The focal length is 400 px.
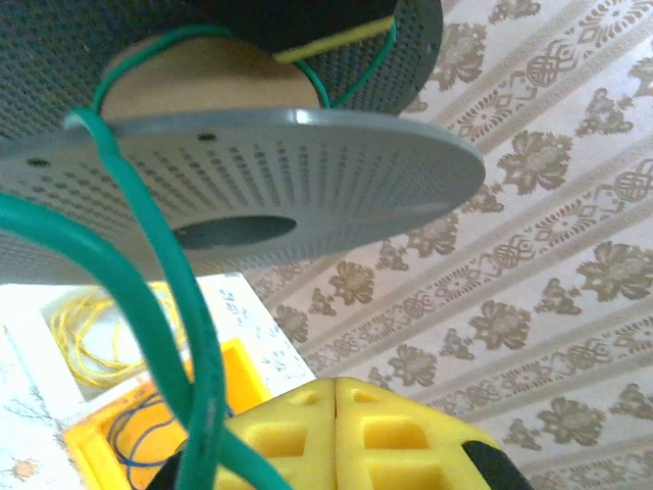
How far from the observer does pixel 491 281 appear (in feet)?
1.534

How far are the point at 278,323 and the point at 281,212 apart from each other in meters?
0.523

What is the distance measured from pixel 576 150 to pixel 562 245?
9.9 centimetres

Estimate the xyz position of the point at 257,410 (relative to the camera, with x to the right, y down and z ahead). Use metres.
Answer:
(-0.013, 0.031, 0.074)

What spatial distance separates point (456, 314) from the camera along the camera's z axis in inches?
19.65

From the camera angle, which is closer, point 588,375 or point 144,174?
point 144,174

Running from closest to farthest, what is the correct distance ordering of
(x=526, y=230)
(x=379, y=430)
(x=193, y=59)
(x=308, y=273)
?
(x=379, y=430) → (x=193, y=59) → (x=526, y=230) → (x=308, y=273)

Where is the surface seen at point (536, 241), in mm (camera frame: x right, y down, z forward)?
(226, -4, 433)

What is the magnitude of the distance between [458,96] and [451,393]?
1.233 ft

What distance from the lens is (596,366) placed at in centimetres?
44.1

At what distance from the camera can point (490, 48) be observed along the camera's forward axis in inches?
15.78

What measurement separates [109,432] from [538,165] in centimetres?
50.4

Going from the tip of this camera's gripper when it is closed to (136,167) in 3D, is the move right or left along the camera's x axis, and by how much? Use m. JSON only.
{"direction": "left", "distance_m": 0.042}

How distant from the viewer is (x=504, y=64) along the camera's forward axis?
399 millimetres

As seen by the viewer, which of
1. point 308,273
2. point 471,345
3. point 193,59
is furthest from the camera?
point 308,273

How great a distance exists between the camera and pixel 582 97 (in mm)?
378

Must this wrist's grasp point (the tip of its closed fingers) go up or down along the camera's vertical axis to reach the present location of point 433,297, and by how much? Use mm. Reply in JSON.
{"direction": "down", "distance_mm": 32}

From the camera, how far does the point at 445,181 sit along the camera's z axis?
0.130 meters

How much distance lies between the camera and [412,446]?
71 mm

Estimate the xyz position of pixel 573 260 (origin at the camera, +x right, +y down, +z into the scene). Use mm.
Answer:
(261, 17, 421)

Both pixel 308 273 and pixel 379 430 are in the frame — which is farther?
pixel 308 273

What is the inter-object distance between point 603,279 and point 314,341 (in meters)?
0.386

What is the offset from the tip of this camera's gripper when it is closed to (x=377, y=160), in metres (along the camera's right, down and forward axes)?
(0.011, -0.057, 0.010)

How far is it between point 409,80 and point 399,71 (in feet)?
0.034

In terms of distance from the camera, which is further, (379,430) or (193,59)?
(193,59)

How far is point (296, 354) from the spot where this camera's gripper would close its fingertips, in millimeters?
555

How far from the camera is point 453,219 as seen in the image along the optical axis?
468 millimetres
